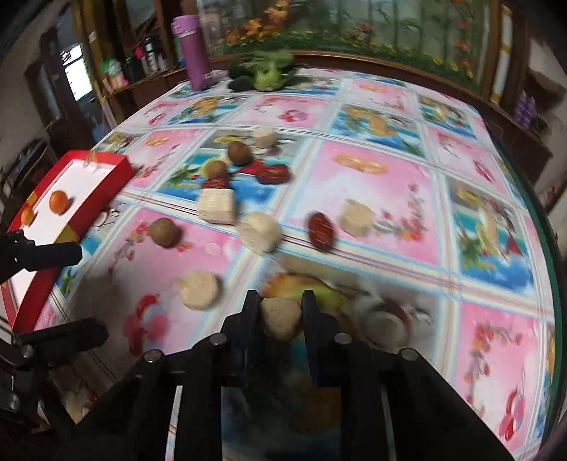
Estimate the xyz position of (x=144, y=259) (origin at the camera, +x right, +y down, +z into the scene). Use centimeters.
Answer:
(-10.8, 2.1, 14.7)

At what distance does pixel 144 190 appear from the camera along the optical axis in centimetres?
20.1

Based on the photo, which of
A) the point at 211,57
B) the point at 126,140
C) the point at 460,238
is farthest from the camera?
the point at 211,57

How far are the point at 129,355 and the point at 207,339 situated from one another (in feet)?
0.28

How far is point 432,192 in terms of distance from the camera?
175 millimetres

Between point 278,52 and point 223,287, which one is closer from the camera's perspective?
point 223,287

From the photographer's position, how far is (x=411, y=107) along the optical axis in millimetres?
309

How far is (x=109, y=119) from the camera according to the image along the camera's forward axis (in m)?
1.35

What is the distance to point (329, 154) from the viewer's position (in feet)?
0.69

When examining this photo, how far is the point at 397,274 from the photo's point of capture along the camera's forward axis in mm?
130

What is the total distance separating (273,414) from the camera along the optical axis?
83 millimetres

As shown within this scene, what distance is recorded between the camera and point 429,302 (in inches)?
4.51

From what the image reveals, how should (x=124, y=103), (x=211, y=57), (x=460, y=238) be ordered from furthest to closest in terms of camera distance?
(x=124, y=103) → (x=211, y=57) → (x=460, y=238)

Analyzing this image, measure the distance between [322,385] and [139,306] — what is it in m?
0.13

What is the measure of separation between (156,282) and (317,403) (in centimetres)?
12.8

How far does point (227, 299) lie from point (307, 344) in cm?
6.3

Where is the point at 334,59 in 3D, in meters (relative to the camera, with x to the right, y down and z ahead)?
(0.263, -0.874, 0.858)

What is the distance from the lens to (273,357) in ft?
0.34

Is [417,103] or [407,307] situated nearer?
[407,307]

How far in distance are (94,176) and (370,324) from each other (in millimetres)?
372

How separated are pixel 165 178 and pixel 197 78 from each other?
37.7 centimetres

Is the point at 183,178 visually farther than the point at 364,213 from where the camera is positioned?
Yes

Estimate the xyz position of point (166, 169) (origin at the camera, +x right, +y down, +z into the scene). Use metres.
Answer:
(-0.132, -0.070, 0.219)
